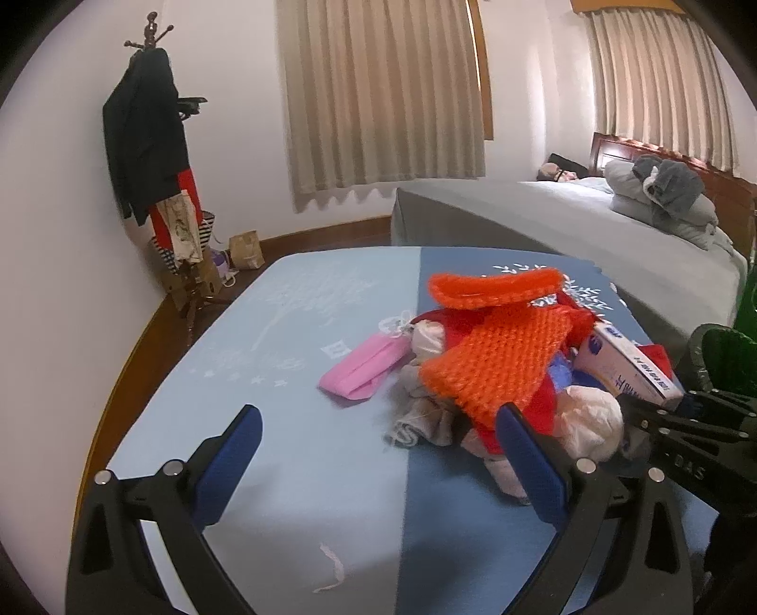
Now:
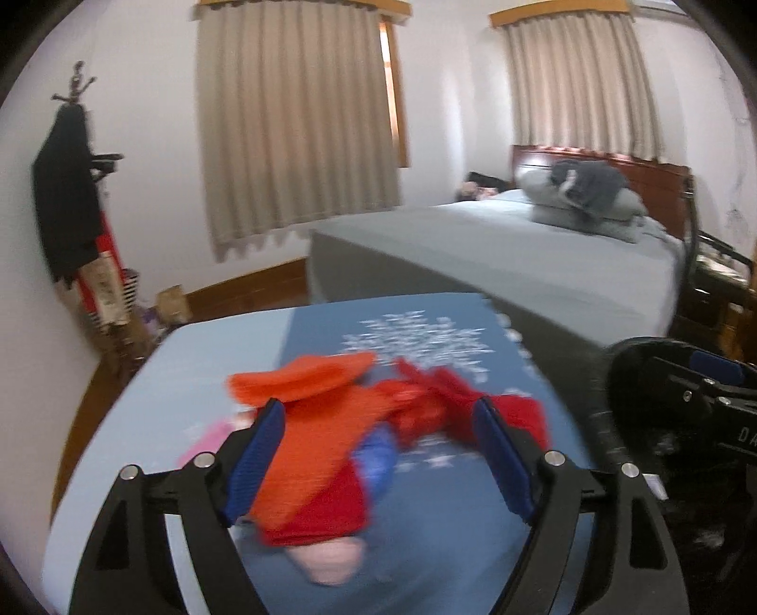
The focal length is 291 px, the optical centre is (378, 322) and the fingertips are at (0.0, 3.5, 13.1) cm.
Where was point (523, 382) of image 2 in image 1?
[640, 338]
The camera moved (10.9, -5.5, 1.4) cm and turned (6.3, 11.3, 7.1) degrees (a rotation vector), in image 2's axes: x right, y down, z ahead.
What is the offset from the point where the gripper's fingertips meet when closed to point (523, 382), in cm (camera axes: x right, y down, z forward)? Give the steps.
Same point in image 1: (640, 338)
Lens distortion: too large to triangulate
Depth ≈ 29.4 cm
Right of the camera ≈ 16.5 cm
Down from the camera ≈ 6.8 cm
From the fingertips = (right, down, depth) − fingertips = (16.5, 6.8, 29.4) − (0.0, 3.5, 13.1) = (16.5, 3.3, 16.3) cm
Between the fingers? no
